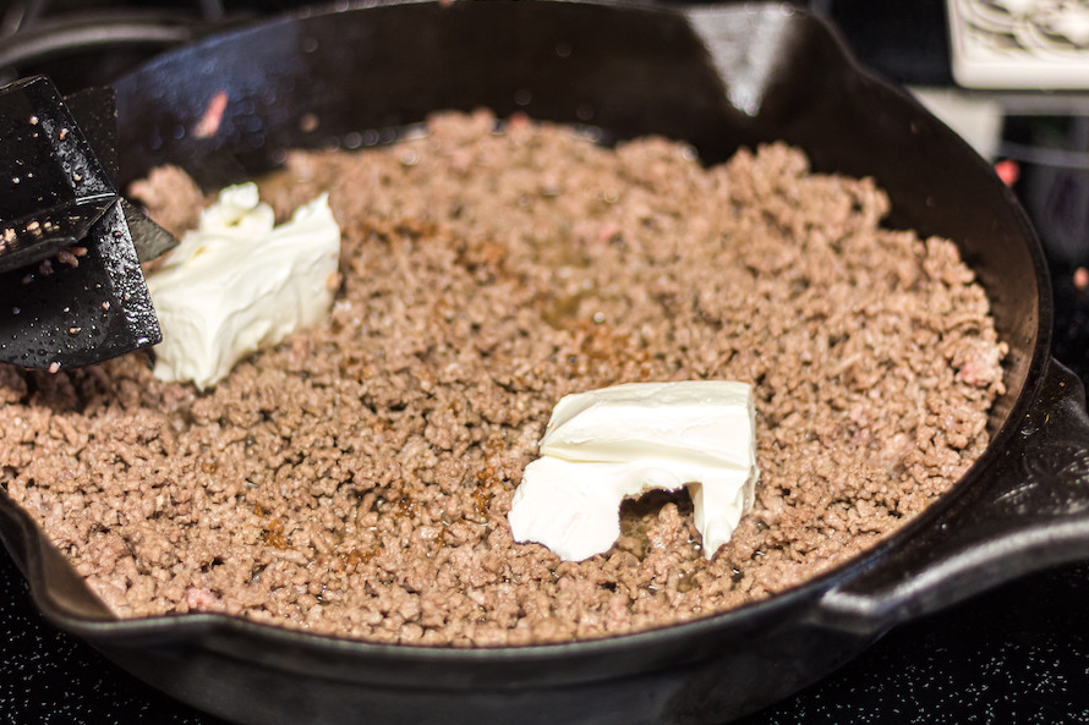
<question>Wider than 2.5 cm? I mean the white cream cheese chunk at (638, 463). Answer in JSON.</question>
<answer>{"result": true}</answer>
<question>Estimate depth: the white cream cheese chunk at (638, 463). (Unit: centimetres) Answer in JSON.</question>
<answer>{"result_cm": 40.4}</answer>
